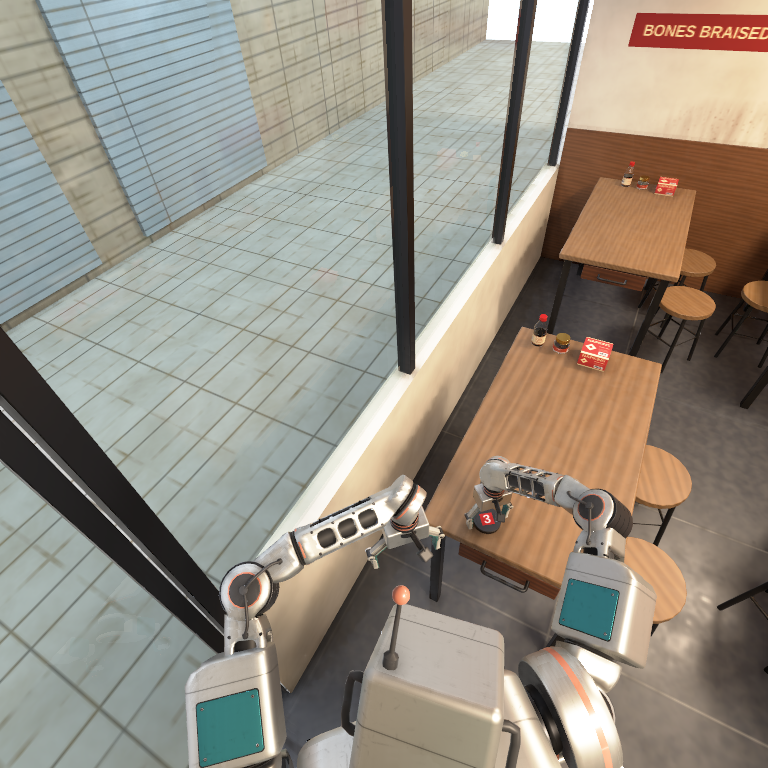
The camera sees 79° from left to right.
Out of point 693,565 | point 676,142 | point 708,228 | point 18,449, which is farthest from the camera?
point 708,228

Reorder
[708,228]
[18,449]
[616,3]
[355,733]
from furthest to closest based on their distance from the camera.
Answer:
1. [708,228]
2. [616,3]
3. [18,449]
4. [355,733]

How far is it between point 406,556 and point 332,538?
1411 mm

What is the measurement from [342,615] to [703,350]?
2.78m

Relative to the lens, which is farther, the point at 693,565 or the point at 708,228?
the point at 708,228

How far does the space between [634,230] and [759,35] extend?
1151 millimetres

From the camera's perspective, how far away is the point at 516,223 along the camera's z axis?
2.84 metres

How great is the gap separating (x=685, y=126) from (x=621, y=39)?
2.163 feet

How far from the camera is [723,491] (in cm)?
234.4

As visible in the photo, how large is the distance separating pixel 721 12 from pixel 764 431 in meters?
2.29

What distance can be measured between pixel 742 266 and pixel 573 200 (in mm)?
1242

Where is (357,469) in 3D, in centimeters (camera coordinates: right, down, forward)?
(-9.8, 31.5, 171.8)

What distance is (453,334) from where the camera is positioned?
2.30 m

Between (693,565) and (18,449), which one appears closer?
(18,449)

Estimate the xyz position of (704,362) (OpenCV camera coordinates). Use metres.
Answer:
(2.045, -0.137, 2.973)

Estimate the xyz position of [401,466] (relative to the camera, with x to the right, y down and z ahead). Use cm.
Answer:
(8.3, 39.2, 221.6)

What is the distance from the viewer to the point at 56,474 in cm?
70.6

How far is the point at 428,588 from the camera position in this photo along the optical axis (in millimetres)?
2094

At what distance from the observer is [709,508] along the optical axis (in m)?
2.29

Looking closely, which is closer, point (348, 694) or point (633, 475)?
point (348, 694)

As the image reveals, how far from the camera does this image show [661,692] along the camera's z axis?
70.00 inches

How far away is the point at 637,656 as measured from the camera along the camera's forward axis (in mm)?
820

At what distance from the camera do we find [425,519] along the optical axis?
39.90 inches
